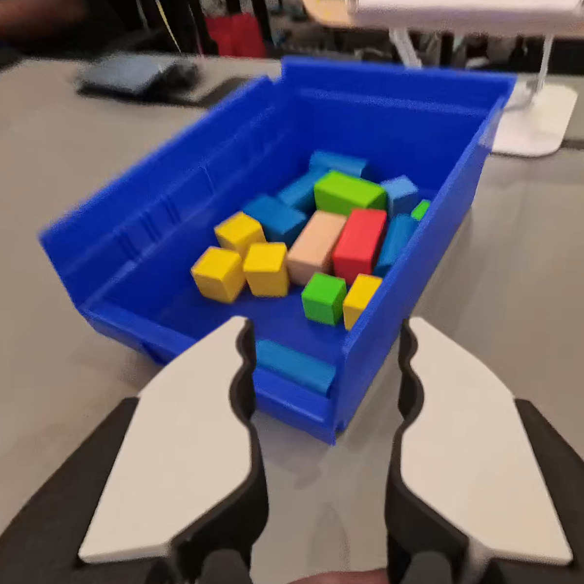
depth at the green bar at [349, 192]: 0.36 m
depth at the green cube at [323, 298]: 0.28 m
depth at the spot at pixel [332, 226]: 0.33 m
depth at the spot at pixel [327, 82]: 0.39 m
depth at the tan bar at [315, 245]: 0.32 m
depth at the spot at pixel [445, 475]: 0.07 m
